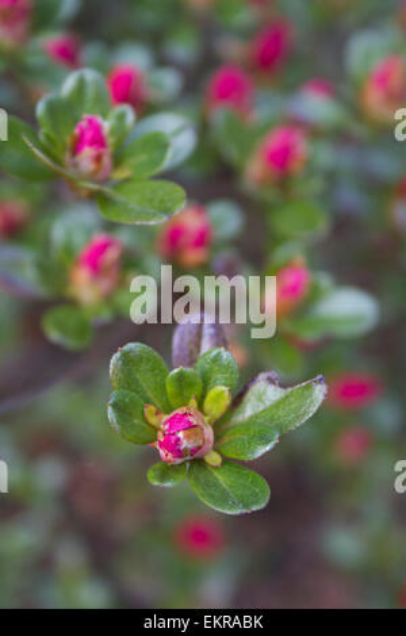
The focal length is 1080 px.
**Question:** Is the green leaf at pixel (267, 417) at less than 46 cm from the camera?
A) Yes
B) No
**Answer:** A) Yes

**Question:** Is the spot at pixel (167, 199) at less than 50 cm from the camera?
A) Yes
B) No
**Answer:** A) Yes

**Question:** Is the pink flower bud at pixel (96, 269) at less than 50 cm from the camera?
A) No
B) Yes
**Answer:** B) Yes

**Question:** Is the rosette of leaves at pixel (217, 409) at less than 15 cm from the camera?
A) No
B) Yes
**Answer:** A) No

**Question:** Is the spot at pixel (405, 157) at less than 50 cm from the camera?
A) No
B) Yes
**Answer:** B) Yes

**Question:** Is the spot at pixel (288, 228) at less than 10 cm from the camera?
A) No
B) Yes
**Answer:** A) No

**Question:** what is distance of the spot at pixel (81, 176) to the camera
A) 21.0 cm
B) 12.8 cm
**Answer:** A) 21.0 cm

